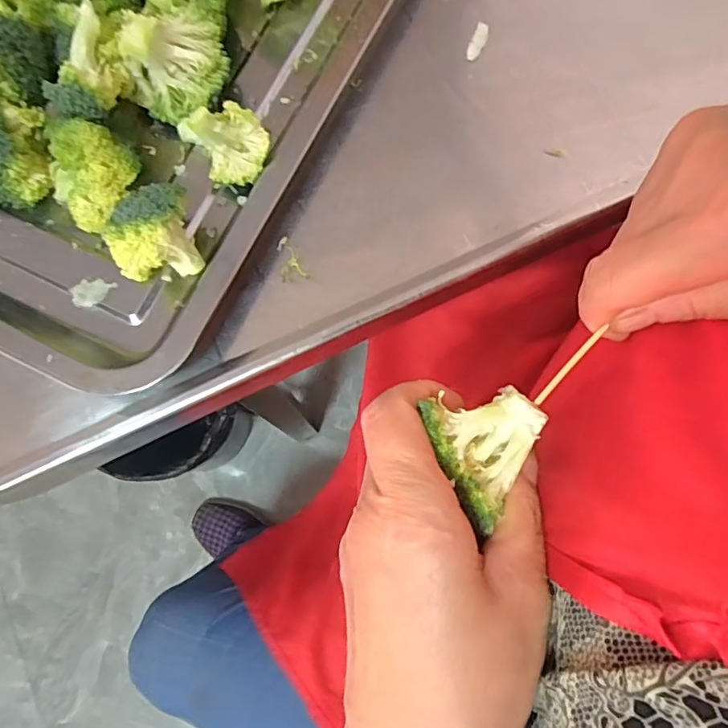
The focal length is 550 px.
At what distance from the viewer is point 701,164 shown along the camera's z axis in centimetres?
16.3

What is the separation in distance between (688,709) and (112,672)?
0.99 meters

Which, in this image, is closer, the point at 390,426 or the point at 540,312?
the point at 390,426

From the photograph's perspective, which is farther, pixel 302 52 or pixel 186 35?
pixel 302 52

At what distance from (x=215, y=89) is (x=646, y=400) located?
0.750 ft

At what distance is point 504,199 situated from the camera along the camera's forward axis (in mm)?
260

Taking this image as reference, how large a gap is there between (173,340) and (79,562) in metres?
0.87

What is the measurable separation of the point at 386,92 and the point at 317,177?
58mm

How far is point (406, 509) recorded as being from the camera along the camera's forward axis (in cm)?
16.4

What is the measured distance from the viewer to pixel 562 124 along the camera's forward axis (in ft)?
0.87

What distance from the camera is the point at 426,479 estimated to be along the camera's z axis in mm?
169

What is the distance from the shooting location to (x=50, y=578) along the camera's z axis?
919 millimetres

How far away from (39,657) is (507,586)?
1.01 metres

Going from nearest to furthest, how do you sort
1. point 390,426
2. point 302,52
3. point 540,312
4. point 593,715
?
point 593,715 → point 390,426 → point 302,52 → point 540,312

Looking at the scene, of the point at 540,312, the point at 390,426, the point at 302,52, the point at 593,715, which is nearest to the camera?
the point at 593,715

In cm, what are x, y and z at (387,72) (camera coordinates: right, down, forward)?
(1.2, -14.7, 27.7)

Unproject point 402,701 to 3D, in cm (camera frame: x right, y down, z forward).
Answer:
(1.1, 9.7, 15.7)

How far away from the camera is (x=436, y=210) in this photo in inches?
10.24

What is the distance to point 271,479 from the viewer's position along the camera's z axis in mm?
954

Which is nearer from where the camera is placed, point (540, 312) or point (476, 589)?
point (476, 589)

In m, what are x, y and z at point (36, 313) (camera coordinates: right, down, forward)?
(-0.149, -0.023, 0.250)

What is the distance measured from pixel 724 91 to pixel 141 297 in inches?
11.56

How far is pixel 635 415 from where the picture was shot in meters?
0.18
